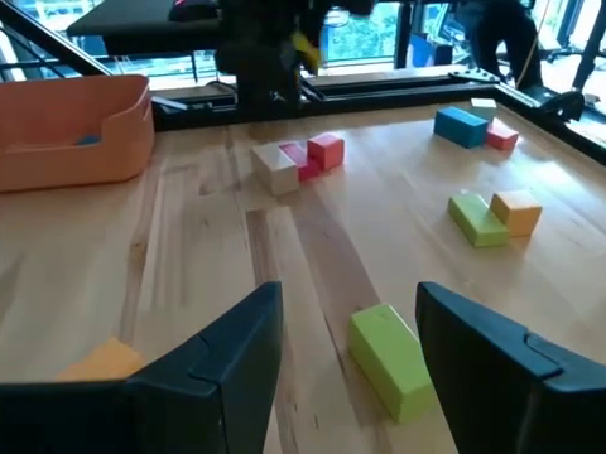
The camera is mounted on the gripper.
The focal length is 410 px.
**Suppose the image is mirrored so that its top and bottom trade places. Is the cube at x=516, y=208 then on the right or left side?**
Right

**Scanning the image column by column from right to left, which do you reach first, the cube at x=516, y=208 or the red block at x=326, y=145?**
The cube

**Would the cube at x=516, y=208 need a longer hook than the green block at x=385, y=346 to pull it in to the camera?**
Yes

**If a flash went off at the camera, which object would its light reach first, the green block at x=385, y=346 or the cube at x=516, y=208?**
The green block

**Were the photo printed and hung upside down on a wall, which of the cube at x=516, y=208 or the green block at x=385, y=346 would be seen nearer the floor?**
The cube

